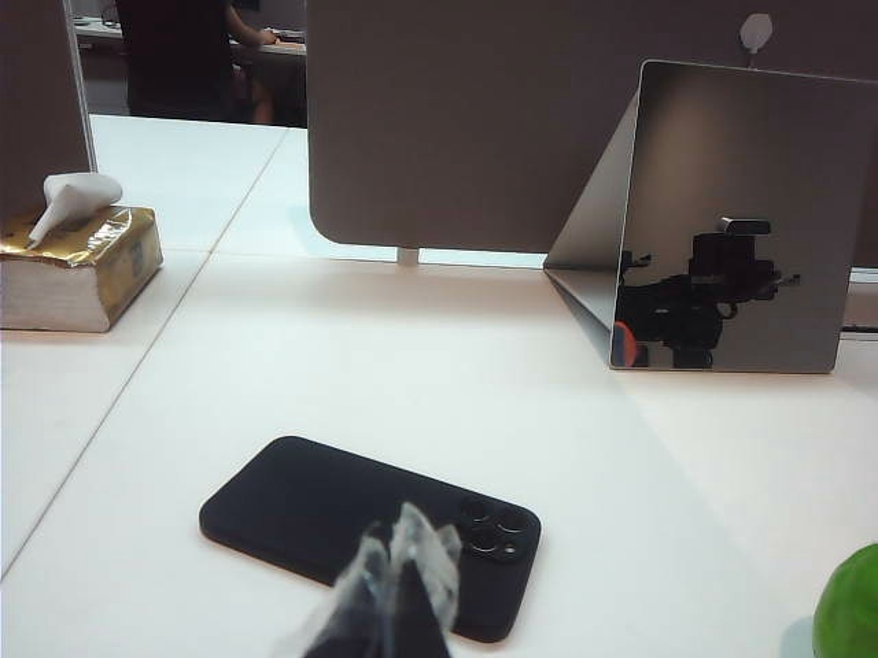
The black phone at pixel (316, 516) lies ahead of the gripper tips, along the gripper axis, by 166 millimetres.
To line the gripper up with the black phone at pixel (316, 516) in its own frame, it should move 60 millimetres to the left and 156 millimetres down.
